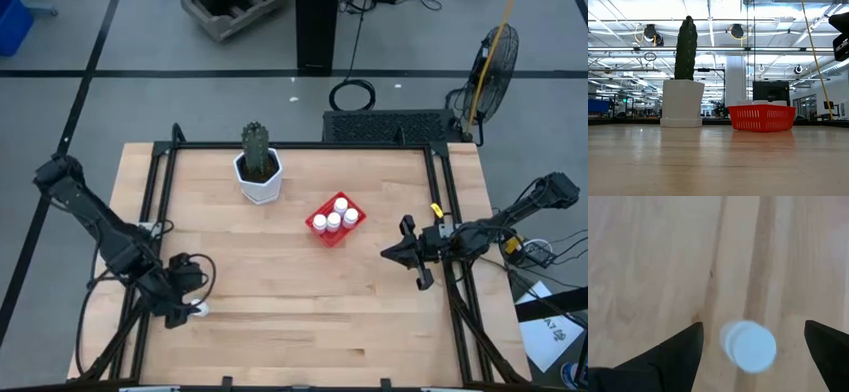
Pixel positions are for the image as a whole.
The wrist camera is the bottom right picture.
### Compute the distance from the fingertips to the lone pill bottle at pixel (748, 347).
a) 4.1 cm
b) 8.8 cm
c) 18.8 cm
a

